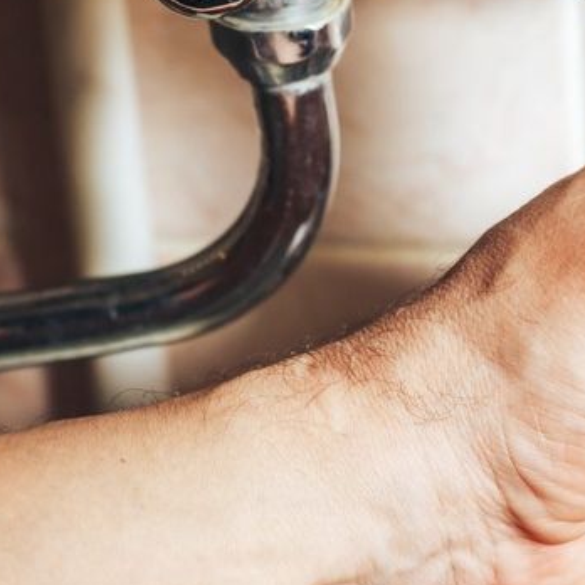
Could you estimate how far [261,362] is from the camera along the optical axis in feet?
1.70

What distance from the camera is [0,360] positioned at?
0.57 metres

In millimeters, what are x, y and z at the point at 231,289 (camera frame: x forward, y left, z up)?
(539, 19, 1)

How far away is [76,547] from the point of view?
462 mm

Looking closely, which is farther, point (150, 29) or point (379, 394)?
point (150, 29)

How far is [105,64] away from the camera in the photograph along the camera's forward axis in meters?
0.60

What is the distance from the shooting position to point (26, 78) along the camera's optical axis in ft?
2.08

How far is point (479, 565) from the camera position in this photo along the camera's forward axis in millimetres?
517

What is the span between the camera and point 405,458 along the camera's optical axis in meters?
0.48

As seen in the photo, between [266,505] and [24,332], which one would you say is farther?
[24,332]

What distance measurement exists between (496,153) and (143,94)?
130 mm

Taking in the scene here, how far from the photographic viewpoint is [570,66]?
56 cm

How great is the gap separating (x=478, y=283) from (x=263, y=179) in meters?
0.09

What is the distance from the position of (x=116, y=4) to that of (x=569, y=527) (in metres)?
0.24

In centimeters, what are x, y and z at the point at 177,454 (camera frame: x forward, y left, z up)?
(48, 3, -4)

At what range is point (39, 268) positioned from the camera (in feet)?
2.19

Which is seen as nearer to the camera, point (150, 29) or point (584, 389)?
point (584, 389)

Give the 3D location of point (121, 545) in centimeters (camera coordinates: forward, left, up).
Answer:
(46, 5, -7)

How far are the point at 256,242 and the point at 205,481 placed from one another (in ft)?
0.29

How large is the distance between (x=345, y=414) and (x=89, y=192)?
0.59 ft

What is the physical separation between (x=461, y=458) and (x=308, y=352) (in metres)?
0.06
